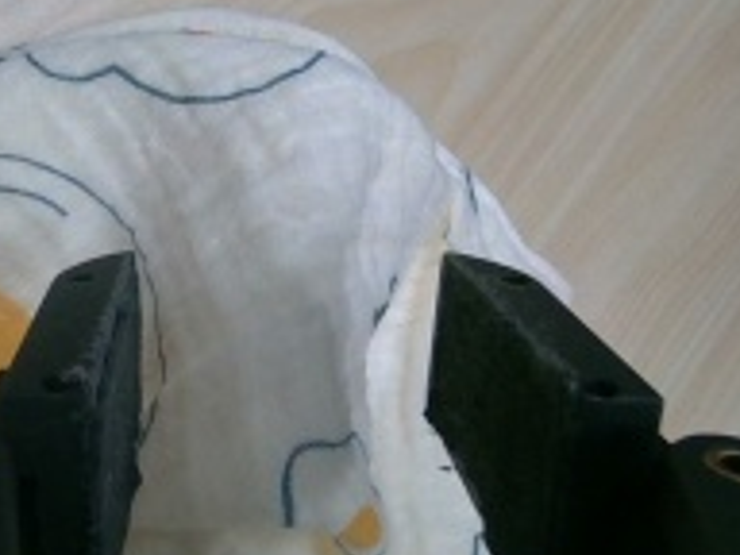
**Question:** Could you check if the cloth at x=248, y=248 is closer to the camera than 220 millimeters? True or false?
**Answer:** true

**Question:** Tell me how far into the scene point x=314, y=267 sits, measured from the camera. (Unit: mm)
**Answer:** 115 millimeters

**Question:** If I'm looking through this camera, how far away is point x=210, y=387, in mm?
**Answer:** 111 millimeters

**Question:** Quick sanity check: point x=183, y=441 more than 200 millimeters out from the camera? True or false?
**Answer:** false

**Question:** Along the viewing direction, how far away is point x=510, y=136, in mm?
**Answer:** 220 millimeters

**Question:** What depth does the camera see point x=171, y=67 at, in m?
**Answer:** 0.123 meters

